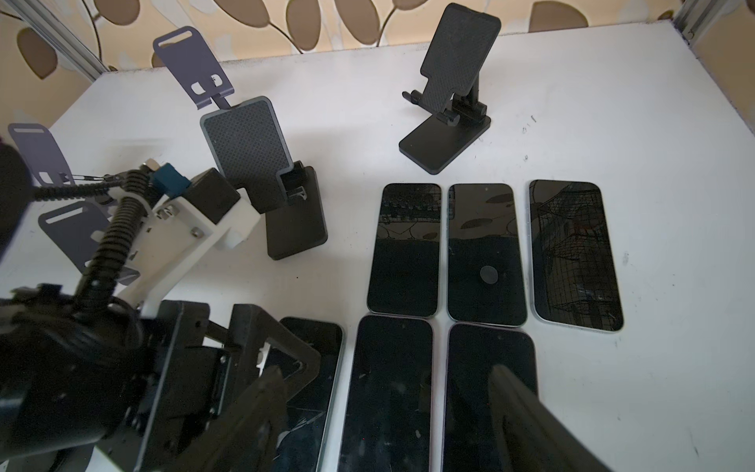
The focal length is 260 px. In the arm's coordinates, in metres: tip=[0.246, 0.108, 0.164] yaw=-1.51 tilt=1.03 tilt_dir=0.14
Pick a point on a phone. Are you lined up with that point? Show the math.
Phone: at (402, 292)
Where the gripper would land if it went straight down: (408, 393)
Gap right in the image ~ -0.001 m
Gap up in the image ~ 0.081 m
Image right, in the arm's axes = (cos(yaw), sin(yaw)) = (cos(-1.51), sin(-1.51)) = (0.061, -0.998)
Image up, in the arm's axes = (-sin(yaw), cos(yaw)) = (0.998, 0.061)
Move = gap right * image right + gap up * image up = -0.001 * (0.061, -0.998) + 0.081 * (0.998, 0.061) = (0.081, 0.006) m
New position = tip + move = (0.246, 0.108) + (0.081, 0.006) = (0.327, 0.114) m
Length of the move = sqrt(0.081**2 + 0.006**2) = 0.081 m
Lined up (within 0.02 m)? 0.081 >= 0.02, so no
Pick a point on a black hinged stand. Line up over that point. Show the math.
Black hinged stand: at (242, 131)
Where the gripper would land if it went straight down: (408, 393)
Gap right in the image ~ -0.141 m
Gap up in the image ~ 0.200 m
Image right, in the arm's axes = (cos(yaw), sin(yaw)) = (cos(-1.51), sin(-1.51)) = (0.061, -0.998)
Image up, in the arm's axes = (-sin(yaw), cos(yaw)) = (0.998, 0.061)
Move = gap right * image right + gap up * image up = -0.141 * (0.061, -0.998) + 0.200 * (0.998, 0.061) = (0.191, 0.153) m
New position = tip + move = (0.246, 0.108) + (0.191, 0.153) = (0.437, 0.261) m
Length of the move = sqrt(0.191**2 + 0.153**2) = 0.245 m
Lined up already (within 0.02 m)? 0.245 >= 0.02, so no
